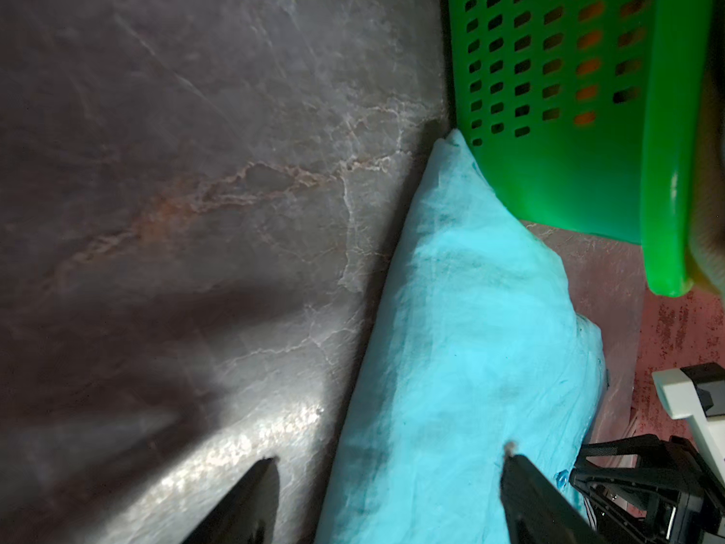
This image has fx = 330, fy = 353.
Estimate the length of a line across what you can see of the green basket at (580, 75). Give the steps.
Actual span: about 8.3 cm
Edges: (471, 148), (693, 148)
Span in the image = 693 - 471 = 222 px
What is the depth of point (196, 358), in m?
0.098
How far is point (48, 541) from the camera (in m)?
0.080
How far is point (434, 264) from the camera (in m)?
0.142
